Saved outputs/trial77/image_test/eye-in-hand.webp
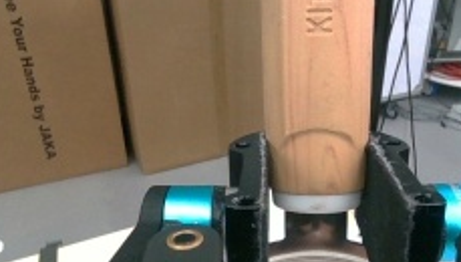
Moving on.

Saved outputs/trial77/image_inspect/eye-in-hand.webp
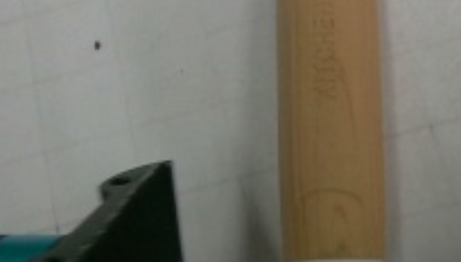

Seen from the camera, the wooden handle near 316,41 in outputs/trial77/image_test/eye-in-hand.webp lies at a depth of 0.1 m.
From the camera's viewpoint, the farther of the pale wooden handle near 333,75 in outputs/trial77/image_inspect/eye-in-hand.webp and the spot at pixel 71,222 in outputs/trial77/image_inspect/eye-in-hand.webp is the spot at pixel 71,222 in outputs/trial77/image_inspect/eye-in-hand.webp.
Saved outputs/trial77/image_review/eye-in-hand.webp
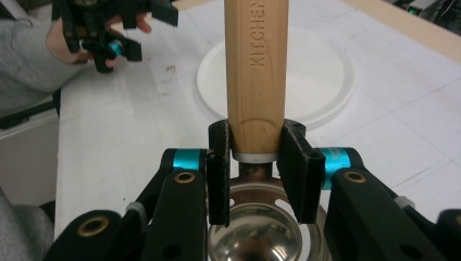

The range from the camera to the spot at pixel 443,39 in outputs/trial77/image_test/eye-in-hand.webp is 2.8 m.
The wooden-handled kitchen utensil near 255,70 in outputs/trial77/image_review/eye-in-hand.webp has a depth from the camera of 0.1 m.
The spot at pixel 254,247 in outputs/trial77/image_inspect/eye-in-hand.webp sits 0.1 m from the camera.
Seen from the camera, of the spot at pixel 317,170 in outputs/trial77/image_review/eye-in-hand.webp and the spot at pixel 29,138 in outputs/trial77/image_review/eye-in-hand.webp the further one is the spot at pixel 29,138 in outputs/trial77/image_review/eye-in-hand.webp.
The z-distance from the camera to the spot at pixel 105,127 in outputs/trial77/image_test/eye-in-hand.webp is 2.0 m.
